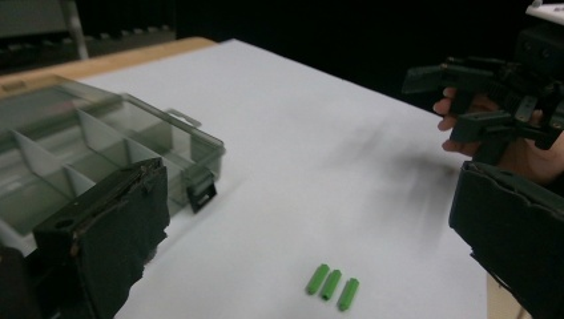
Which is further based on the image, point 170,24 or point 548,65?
point 170,24

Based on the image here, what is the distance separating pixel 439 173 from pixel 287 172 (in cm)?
19.1

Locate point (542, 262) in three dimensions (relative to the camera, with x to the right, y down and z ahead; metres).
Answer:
(0.057, 0.023, 0.063)

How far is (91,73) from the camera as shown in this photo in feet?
1.406

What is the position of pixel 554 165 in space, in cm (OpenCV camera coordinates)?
(26.2, 0.5, 27.6)

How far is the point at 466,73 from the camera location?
280 mm

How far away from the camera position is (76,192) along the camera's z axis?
21.3cm

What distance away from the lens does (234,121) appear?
0.358 m

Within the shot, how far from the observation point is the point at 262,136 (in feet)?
1.129

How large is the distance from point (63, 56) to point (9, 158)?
2.041m

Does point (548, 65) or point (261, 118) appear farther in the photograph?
point (261, 118)

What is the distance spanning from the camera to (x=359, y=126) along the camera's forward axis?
1.313 feet

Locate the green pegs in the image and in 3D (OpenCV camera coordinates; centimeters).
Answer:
(331, 285), at (3.6, 9.0, 20.6)

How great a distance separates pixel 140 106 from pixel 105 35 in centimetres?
211.8

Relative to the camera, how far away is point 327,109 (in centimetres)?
42.4

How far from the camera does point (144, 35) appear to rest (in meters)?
2.168

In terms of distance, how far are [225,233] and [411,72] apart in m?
0.238

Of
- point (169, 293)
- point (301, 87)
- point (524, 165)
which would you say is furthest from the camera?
point (301, 87)
